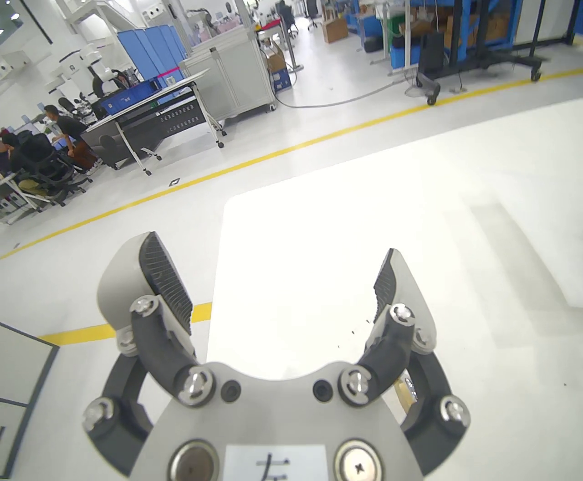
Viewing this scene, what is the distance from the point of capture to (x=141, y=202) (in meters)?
2.383

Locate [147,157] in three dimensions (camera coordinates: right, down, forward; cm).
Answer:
(-213.8, -128.5, 332.7)

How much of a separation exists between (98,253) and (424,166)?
8.647 feet

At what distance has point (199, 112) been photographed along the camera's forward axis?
2.545 meters

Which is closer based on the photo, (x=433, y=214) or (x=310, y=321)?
(x=310, y=321)

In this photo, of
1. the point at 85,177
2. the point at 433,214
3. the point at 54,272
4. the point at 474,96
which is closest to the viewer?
the point at 433,214

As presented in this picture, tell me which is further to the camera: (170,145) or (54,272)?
(170,145)

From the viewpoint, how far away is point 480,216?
0.306 m

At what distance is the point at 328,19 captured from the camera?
5119 millimetres

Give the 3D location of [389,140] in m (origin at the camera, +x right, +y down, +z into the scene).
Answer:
(0.840, -0.795, 1.703)

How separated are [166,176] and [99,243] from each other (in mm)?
1028

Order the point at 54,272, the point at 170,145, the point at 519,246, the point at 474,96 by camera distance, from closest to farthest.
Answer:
the point at 519,246, the point at 474,96, the point at 54,272, the point at 170,145

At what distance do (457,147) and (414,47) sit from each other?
3.169 m

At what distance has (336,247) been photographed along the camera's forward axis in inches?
13.80

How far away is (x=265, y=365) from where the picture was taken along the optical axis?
276 millimetres

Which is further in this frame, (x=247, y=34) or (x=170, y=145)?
(x=170, y=145)

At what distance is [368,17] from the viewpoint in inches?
133.70

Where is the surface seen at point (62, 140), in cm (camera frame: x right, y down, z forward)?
(-412.4, -185.4, 372.9)

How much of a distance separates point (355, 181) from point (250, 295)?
293 mm

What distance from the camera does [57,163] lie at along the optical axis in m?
3.406

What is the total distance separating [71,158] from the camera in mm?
3791

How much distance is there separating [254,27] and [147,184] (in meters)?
2.293

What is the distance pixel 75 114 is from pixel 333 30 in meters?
5.656
